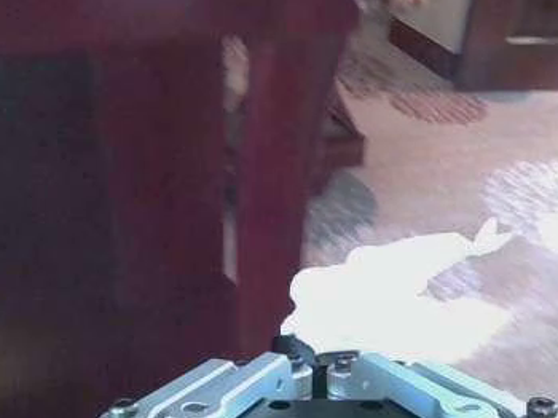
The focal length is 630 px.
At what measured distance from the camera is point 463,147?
171.5 cm

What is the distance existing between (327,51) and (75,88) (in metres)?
0.482

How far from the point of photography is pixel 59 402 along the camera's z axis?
2.846ft

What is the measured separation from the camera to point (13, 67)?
0.770 metres

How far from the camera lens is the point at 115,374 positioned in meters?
0.914

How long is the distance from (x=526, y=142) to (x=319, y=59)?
145.3 centimetres

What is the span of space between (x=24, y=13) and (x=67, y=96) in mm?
482

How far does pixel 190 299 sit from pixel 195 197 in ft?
0.609

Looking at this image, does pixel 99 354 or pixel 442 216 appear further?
pixel 442 216

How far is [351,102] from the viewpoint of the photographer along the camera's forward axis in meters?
1.929

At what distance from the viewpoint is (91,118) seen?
0.858 meters

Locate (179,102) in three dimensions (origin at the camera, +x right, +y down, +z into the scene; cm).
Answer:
(-14.1, -15.1, 88.5)

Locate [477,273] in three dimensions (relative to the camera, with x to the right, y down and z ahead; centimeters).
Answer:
(39.9, 13.0, 125.3)

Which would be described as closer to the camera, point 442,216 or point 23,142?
point 23,142

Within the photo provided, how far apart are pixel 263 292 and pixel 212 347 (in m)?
0.371

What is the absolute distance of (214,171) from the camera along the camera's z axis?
964 millimetres

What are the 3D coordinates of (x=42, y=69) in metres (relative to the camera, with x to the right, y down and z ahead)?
(-0.304, -0.180, 0.797)

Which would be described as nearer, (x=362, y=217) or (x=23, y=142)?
(x=23, y=142)

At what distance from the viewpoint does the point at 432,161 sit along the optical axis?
1.637 m

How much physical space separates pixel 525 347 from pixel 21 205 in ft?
2.821

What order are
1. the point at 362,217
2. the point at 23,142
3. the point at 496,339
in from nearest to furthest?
the point at 23,142 → the point at 496,339 → the point at 362,217

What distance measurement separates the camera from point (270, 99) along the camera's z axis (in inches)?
19.02

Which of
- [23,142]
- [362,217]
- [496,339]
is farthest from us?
[362,217]
